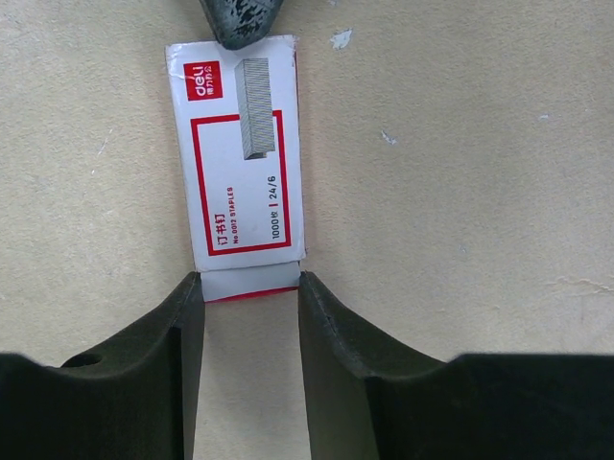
Query: Wider than 17 millimeters? I mean the box at (x=232, y=86). Reply YES or NO.
Result: YES.
Query: From end to end, how long is the box at (x=232, y=86)?
Result: 78 millimeters.
